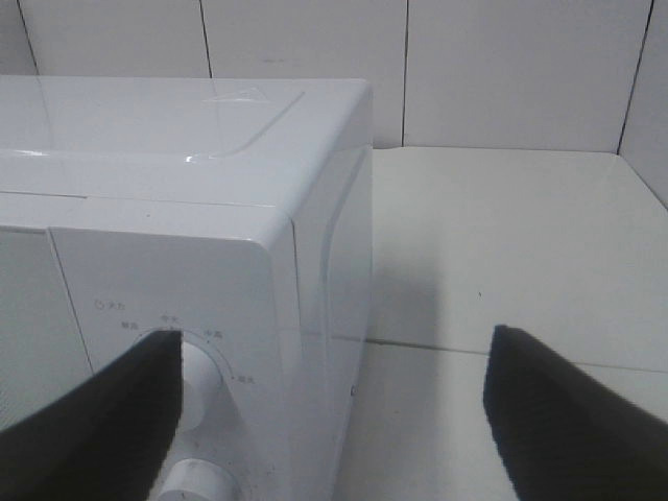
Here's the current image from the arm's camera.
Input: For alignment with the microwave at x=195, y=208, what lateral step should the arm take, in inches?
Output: left by 2.3 inches
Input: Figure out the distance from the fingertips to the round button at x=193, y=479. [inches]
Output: 6.7 inches
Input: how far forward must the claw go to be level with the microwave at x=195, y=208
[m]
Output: 0.112 meters
